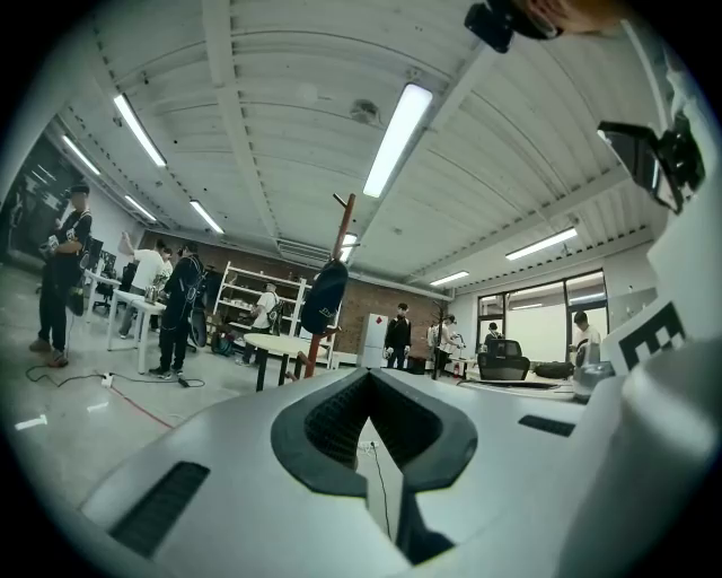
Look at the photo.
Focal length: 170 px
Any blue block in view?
no
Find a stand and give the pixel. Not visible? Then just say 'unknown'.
(343,226)
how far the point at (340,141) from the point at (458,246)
2.68 metres
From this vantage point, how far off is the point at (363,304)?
4.68 metres
